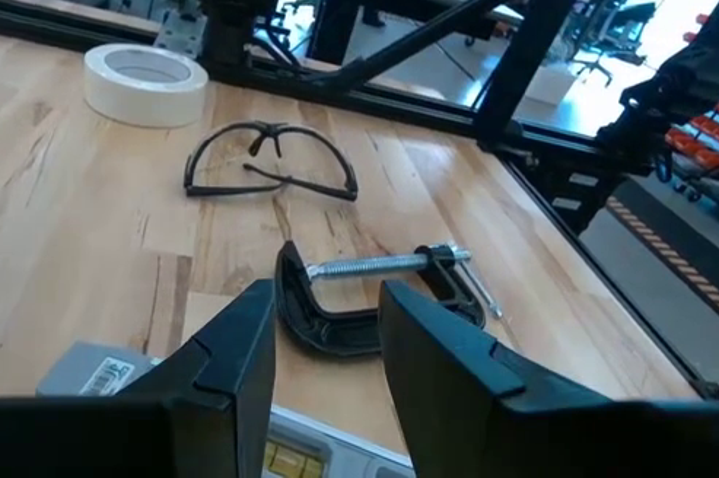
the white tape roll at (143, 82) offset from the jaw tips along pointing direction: 0.344 m
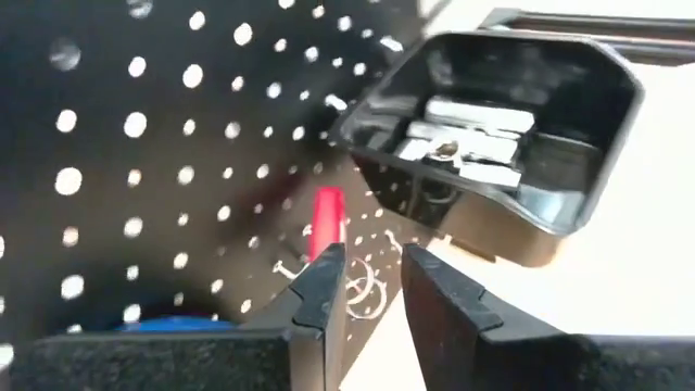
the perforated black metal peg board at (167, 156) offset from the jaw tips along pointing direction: 0.026 m
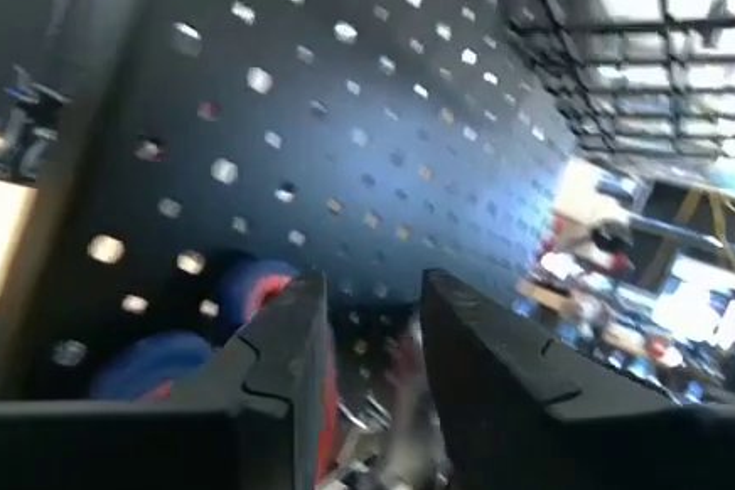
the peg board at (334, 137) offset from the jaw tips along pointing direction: 0.084 m
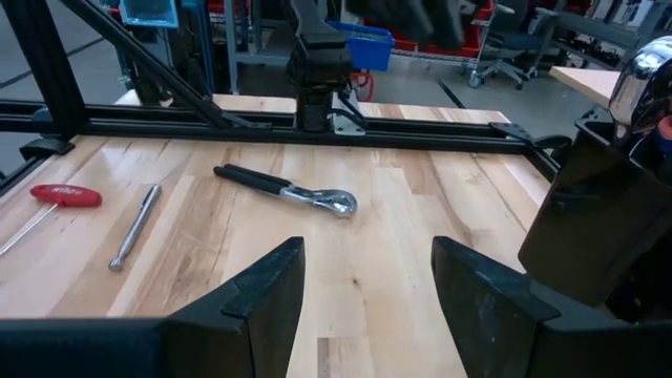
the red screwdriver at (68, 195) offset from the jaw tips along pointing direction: 0.258 m
